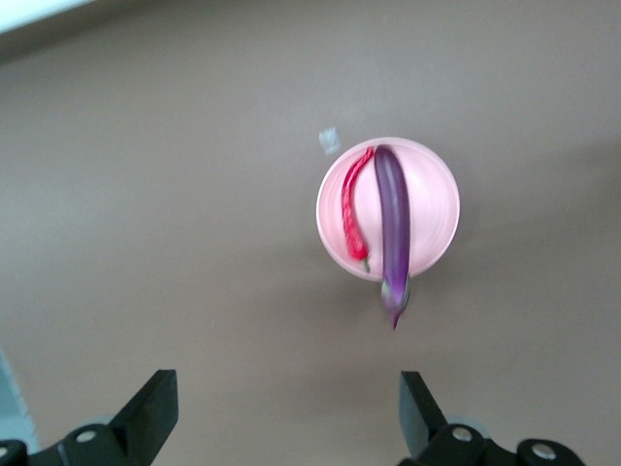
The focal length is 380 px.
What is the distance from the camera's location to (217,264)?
0.60 metres

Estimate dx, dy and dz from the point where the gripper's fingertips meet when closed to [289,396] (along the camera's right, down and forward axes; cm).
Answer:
(-3.0, 20.4, 46.2)

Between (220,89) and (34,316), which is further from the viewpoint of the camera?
(34,316)

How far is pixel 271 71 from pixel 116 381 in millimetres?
587

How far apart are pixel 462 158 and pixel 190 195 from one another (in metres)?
0.41

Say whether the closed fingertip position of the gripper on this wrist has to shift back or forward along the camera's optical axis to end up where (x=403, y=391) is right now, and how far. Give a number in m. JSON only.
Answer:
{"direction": "back", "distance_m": 0.019}

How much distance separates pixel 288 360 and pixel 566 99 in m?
0.55

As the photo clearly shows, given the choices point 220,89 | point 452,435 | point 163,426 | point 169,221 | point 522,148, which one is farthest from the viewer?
point 169,221

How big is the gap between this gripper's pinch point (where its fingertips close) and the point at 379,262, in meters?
0.41

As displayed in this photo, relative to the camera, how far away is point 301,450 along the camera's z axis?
0.64 metres

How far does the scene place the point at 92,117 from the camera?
58.0cm

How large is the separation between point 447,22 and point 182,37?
37.0 centimetres

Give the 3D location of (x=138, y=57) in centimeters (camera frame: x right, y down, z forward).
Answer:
(-26.0, -26.7, 55.4)

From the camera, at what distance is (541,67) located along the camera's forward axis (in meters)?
0.49

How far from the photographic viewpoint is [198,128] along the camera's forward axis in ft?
1.84

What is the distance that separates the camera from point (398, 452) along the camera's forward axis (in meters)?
0.62

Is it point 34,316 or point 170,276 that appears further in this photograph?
point 34,316

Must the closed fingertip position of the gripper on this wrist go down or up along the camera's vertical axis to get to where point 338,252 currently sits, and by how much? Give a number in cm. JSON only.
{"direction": "up", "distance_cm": 4.0}

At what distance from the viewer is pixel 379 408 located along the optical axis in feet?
2.00

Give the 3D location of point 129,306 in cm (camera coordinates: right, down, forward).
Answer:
(-31.2, 11.7, 63.4)

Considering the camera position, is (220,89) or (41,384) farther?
(41,384)

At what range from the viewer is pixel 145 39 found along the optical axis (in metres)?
0.55

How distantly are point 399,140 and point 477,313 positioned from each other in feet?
0.92

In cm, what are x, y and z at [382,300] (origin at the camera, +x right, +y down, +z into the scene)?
(10.6, 9.7, 57.5)

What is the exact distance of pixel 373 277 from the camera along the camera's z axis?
1.797 feet

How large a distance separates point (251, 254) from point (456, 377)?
1.217ft

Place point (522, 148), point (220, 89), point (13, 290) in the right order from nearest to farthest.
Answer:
1. point (522, 148)
2. point (220, 89)
3. point (13, 290)
